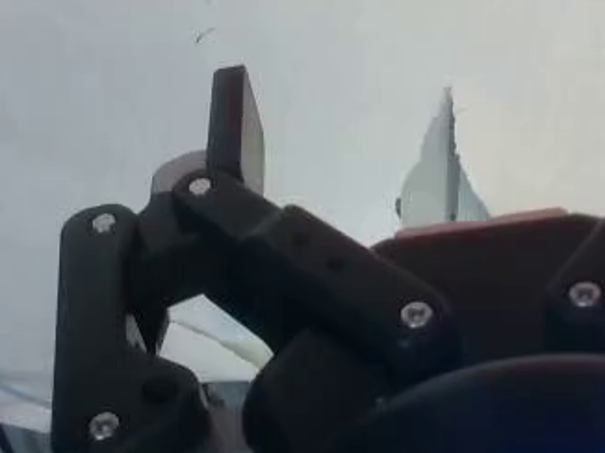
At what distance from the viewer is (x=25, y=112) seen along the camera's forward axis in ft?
2.31

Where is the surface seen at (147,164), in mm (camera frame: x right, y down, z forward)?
(-102, -41, 739)

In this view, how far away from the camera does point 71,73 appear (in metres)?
0.68

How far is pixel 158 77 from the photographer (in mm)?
684

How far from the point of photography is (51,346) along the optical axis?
0.89m

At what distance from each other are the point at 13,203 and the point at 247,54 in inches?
8.18

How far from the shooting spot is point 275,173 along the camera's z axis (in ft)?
2.44

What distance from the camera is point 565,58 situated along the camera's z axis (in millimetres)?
675

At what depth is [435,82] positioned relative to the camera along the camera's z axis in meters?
0.69

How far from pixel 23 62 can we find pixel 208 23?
4.55 inches

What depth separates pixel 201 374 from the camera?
2.905ft

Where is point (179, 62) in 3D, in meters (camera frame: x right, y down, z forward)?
(-0.074, -0.099, 0.676)

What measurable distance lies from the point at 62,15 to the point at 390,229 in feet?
0.87

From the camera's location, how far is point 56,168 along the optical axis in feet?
2.43

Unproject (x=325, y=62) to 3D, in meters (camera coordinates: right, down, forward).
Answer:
(0.014, -0.099, 0.676)

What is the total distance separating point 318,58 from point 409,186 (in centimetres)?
12.7
